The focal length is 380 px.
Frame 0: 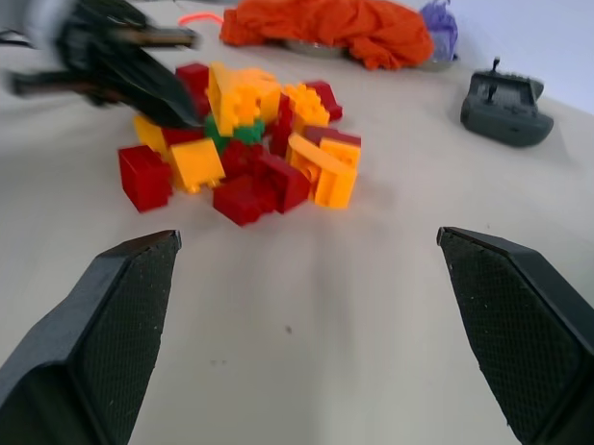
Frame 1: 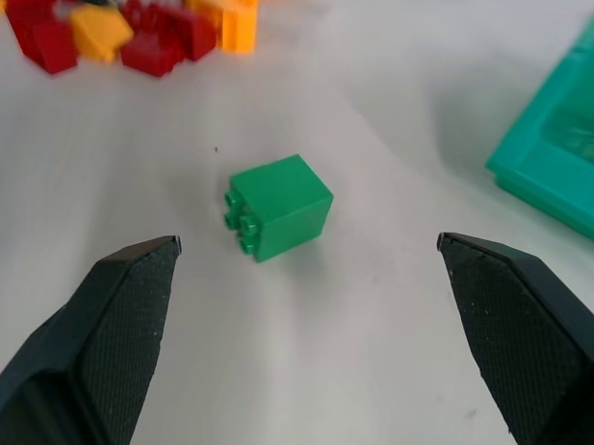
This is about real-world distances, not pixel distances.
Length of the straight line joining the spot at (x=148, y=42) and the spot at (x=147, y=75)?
approximately 0.9 in

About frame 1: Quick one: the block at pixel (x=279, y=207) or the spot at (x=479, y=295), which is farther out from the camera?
the block at pixel (x=279, y=207)

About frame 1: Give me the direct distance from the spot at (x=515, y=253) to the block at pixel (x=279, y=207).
approximately 4.2 in

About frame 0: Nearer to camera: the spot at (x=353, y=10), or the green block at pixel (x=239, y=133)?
the green block at pixel (x=239, y=133)

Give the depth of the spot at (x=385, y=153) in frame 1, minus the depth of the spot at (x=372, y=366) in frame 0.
2.8 in

